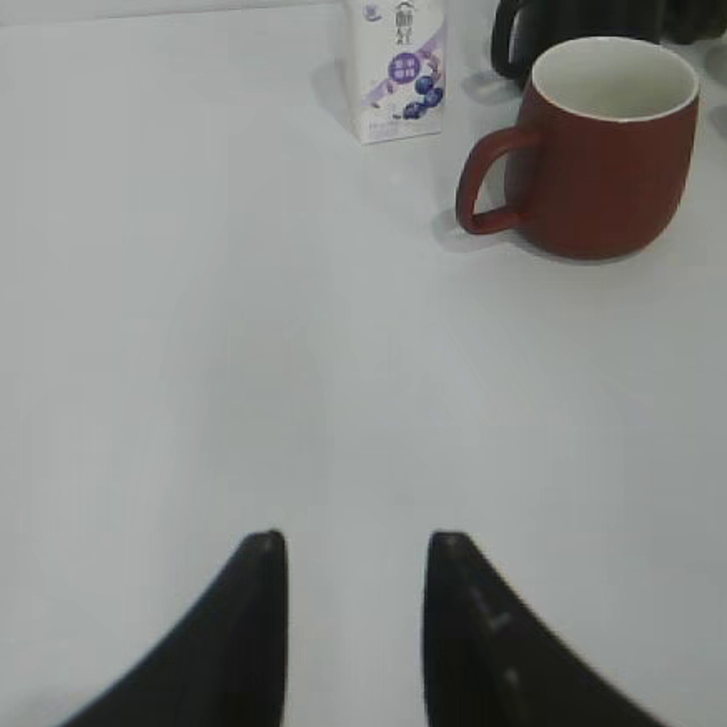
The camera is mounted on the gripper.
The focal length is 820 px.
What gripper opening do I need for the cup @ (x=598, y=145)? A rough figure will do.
Approximately 9 centimeters.

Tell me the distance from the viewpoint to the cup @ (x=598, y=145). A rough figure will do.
Around 38 centimeters.

